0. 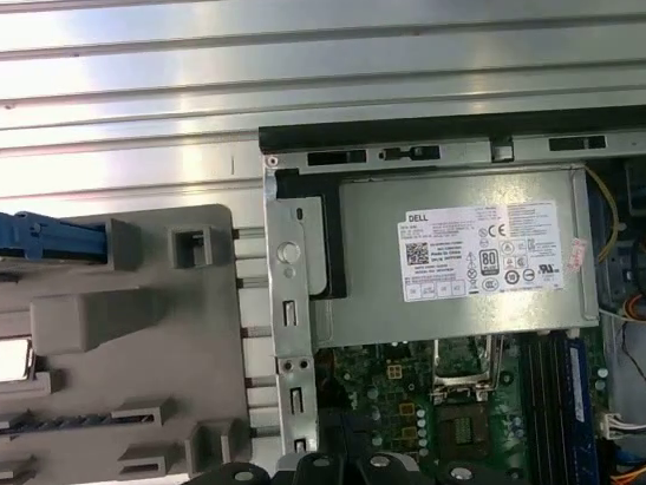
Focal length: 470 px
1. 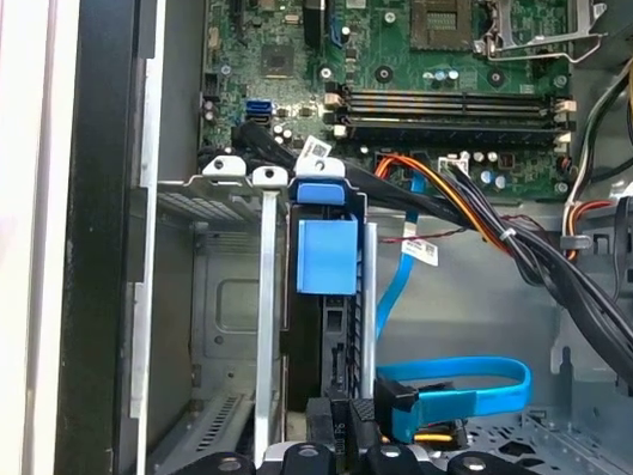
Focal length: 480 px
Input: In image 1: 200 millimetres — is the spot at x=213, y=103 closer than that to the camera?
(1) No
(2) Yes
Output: (1)
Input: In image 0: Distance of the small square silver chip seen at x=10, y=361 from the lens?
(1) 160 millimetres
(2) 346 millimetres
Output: (2)
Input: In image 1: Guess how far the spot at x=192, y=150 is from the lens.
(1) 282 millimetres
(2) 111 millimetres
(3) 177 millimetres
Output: (1)
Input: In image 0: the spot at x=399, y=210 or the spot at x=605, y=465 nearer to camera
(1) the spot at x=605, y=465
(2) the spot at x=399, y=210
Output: (2)
